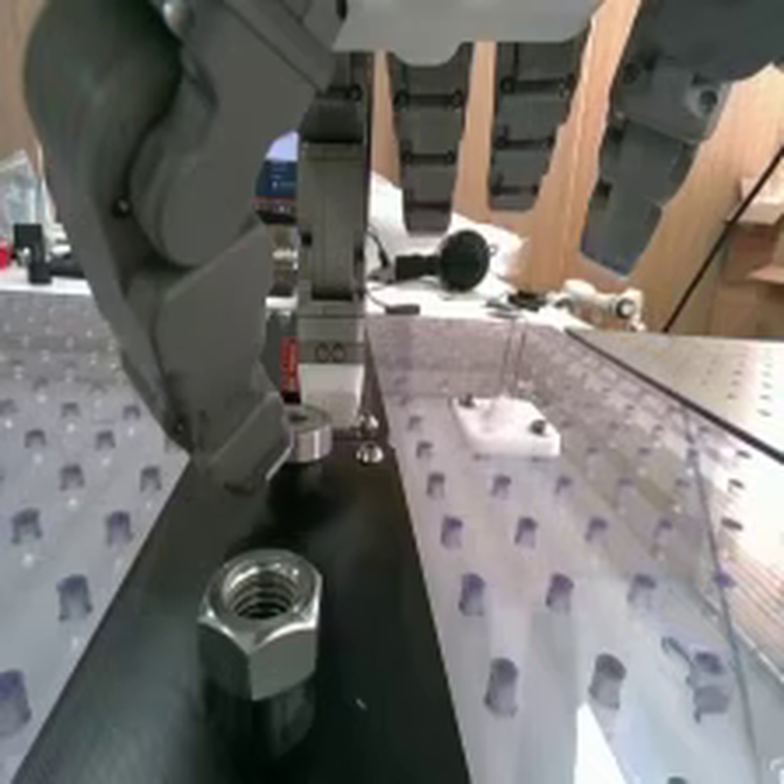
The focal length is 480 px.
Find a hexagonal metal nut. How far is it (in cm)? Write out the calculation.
Position in the image: (257, 652)
Opposite edges: (197, 624), (316, 624)
Size in the image = 316 - 197 = 119 px
Real size: about 1.8 cm
Distance = focal length * real size / size in the image = 480 * 1.8 / 119 = 7.3 cm
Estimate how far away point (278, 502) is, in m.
0.134
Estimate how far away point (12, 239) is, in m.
0.971
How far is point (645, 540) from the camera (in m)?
0.149
